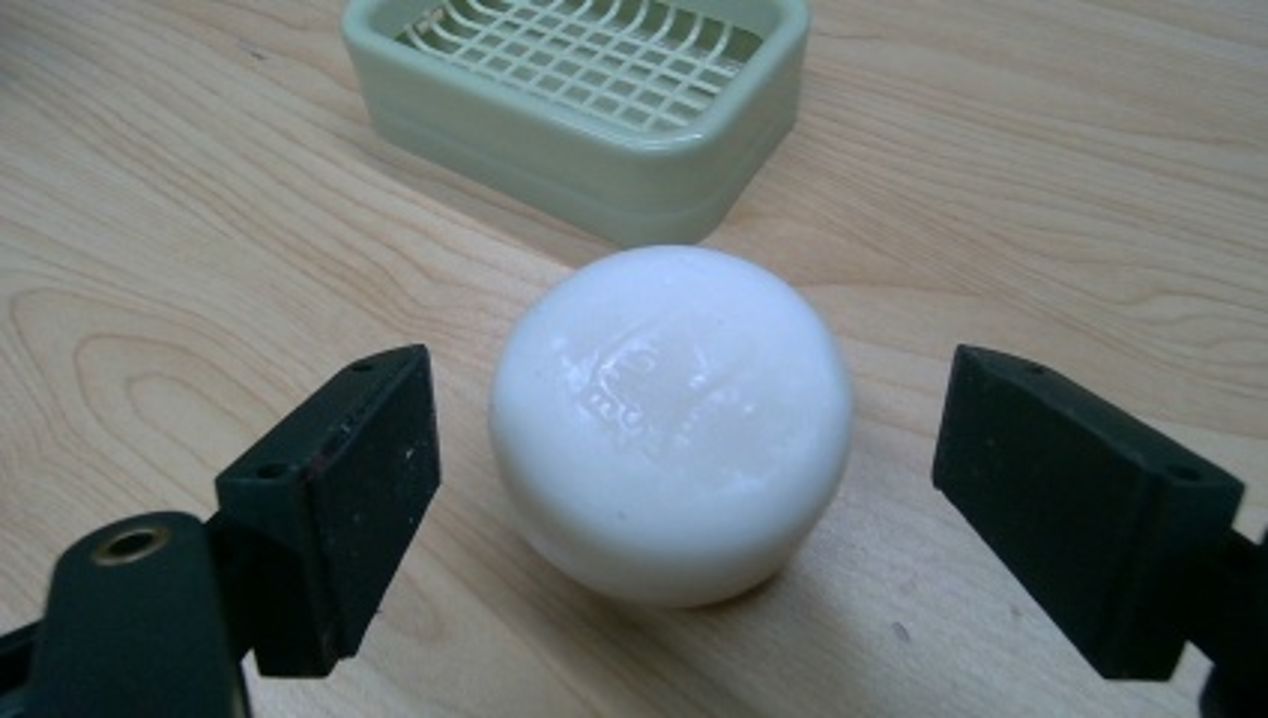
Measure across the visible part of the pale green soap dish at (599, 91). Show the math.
Physical size ~ 12.5 cm
Opposite edges: (375, 124), (791, 124)
Apparent size = 791 - 375 = 416 px
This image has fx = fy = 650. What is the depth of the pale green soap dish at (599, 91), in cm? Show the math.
Distance from the camera = focal length * physical size / apparent size = 650 * 12.5 / 416 = 19.5 cm
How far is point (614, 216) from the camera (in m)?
0.167
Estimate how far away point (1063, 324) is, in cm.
15.7
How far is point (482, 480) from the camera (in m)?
0.140
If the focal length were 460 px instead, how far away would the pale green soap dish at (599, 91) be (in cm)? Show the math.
Distance from the camera = focal length * physical size / apparent size = 460 * 12.5 / 416 = 13.8 cm
